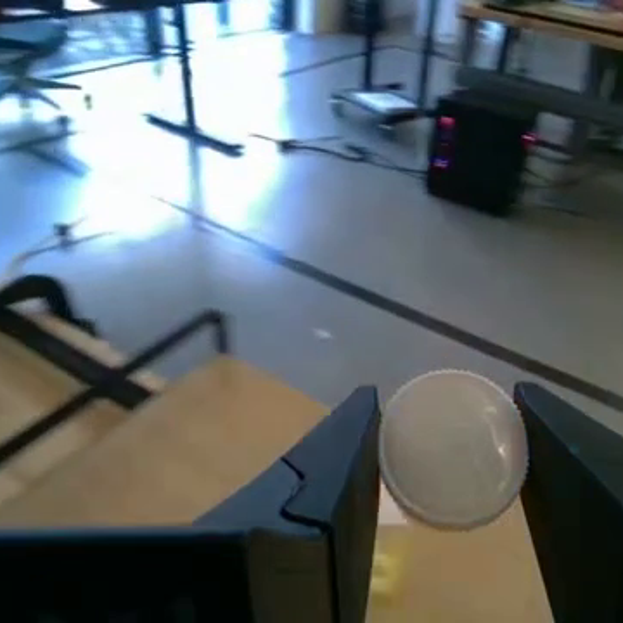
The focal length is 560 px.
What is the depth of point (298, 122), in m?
3.630
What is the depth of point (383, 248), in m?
2.510
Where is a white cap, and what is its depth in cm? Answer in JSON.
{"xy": [404, 454], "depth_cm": 9.3}
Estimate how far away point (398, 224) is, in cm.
270.7
